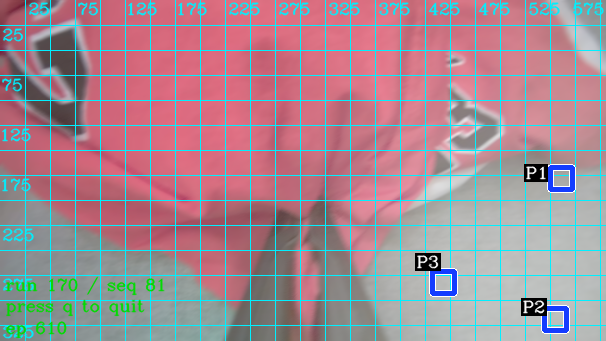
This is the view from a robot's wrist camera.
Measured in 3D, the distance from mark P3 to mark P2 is 39 millimeters.
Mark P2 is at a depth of 72 millimeters.
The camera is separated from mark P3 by 82 millimeters.
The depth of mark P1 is 88 millimeters.
